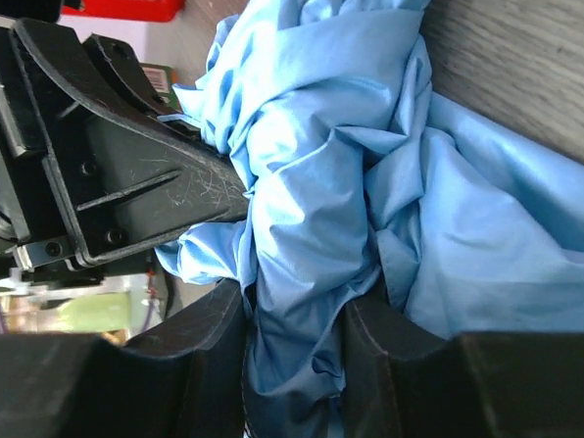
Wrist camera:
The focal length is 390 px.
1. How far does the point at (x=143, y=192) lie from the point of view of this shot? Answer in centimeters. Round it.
about 16 centimeters
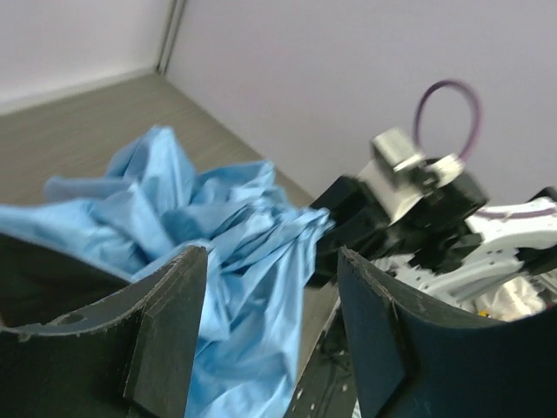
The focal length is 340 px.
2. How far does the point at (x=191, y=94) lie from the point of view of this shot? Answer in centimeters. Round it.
about 91 centimeters
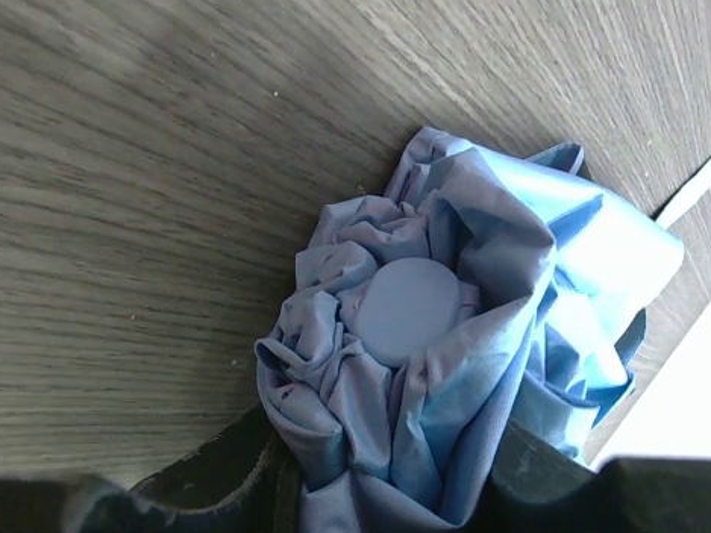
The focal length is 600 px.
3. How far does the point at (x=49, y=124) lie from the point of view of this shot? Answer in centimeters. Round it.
about 9 centimeters
